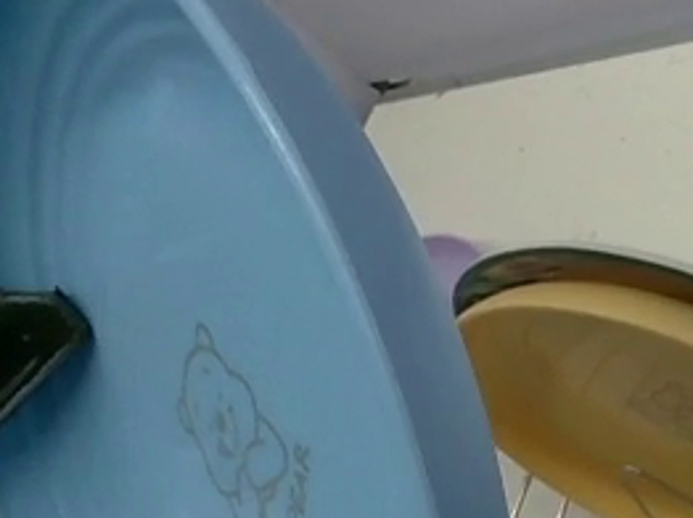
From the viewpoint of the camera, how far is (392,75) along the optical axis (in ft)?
3.172

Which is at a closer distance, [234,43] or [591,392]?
[234,43]

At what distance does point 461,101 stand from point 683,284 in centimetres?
55.1

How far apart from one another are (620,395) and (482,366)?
0.058 meters

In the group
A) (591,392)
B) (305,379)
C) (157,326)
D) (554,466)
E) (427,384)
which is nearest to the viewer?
(427,384)

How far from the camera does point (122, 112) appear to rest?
0.205 m

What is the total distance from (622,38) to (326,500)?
2.155ft

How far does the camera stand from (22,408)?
26.8cm

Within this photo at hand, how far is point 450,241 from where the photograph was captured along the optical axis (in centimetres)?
74.5

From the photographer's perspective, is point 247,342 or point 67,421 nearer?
point 247,342

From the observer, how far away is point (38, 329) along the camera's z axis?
248 millimetres

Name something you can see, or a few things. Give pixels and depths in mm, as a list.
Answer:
- blue plate [181, 286]: 206 mm

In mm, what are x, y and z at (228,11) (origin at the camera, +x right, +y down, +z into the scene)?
(-13, -28, 130)

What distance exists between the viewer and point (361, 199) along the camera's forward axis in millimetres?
121

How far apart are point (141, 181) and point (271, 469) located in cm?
6.1

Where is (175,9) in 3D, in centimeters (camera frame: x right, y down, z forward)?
(-2.5, -3.7, 16.9)

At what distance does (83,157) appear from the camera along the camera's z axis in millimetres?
223

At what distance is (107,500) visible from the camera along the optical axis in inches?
9.87
